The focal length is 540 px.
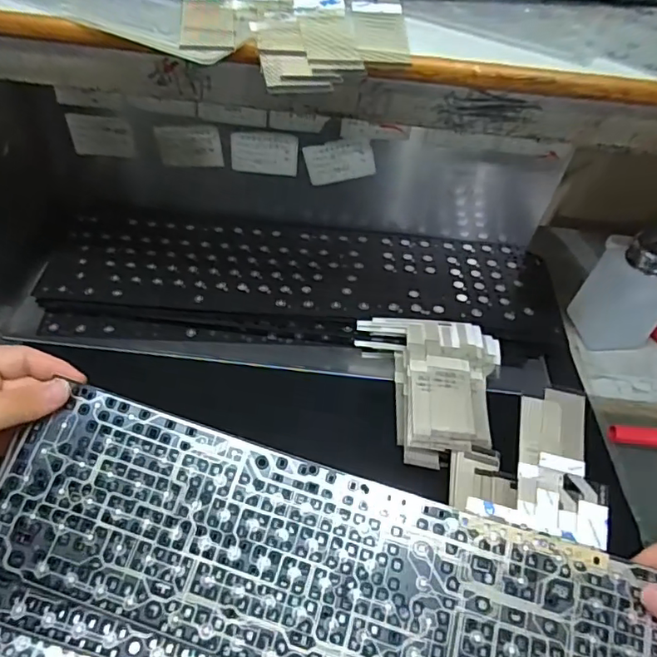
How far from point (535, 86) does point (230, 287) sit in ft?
0.940

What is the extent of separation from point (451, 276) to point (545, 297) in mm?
86

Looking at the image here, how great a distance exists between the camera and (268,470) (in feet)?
1.115

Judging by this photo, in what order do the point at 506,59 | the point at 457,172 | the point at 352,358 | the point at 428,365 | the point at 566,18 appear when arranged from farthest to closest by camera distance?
the point at 457,172, the point at 352,358, the point at 428,365, the point at 566,18, the point at 506,59

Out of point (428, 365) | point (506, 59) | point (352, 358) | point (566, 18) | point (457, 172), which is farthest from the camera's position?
point (457, 172)

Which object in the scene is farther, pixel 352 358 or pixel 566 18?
pixel 352 358

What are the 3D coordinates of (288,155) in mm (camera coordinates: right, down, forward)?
(-37, -157, 503)

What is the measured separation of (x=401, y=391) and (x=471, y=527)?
125 mm

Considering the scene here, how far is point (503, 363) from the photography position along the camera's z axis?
1.518 feet

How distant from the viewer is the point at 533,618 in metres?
0.310

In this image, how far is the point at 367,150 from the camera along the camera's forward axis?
0.496m

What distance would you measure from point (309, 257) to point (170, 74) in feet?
0.796

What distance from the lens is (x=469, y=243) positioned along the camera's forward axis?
55.7cm

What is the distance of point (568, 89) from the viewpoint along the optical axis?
0.283 m

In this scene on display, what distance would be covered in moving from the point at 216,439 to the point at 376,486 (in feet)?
0.351

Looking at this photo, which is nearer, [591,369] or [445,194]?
[591,369]

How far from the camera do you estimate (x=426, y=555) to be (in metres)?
0.323

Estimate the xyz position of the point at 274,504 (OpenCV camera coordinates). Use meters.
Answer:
(-0.034, 0.110, 0.331)

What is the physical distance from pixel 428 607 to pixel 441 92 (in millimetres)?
283

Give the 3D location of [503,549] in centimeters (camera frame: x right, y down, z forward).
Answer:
(10.5, 13.3, 32.7)

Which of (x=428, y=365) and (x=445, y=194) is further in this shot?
(x=445, y=194)

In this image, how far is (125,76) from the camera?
0.297 metres

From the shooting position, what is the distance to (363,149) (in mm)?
496
